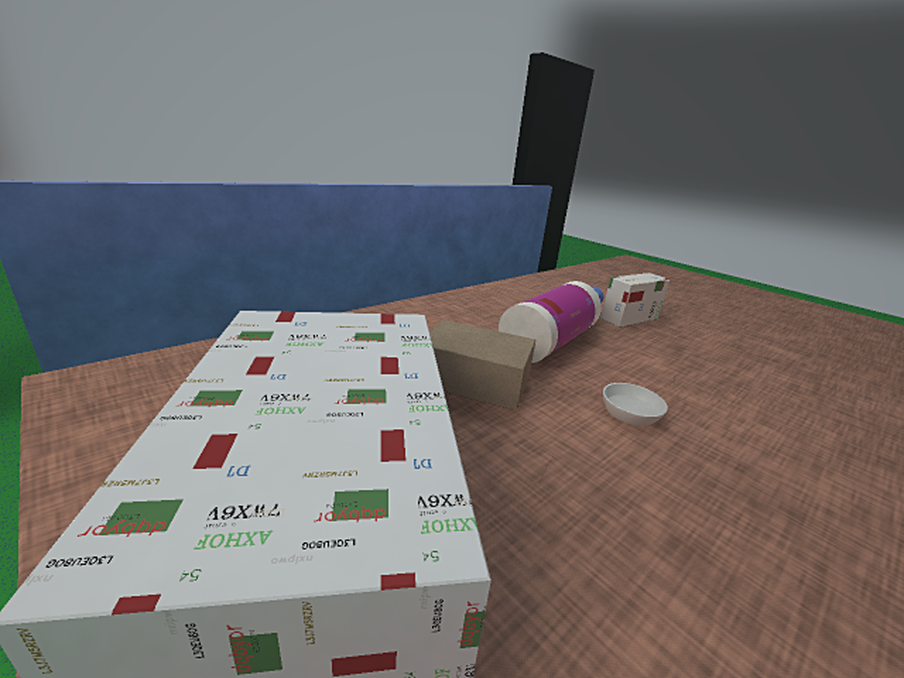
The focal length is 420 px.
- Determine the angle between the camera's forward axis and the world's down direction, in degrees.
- 65°
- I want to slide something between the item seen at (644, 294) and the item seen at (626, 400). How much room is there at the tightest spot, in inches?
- 8.0 inches
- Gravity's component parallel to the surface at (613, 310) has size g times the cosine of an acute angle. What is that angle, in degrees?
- 0°
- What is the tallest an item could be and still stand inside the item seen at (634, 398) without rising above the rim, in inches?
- 0.4 inches
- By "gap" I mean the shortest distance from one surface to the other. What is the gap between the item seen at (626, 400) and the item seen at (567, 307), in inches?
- 2.8 inches
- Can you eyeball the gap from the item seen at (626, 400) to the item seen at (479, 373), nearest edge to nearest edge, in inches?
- 3.0 inches
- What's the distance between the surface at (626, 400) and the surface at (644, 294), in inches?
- 10.0 inches
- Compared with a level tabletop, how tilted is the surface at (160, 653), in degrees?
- 90°
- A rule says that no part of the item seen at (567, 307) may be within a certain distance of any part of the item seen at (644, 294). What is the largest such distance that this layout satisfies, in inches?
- 0.5 inches
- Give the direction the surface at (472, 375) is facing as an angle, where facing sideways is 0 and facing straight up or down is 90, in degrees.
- 0°
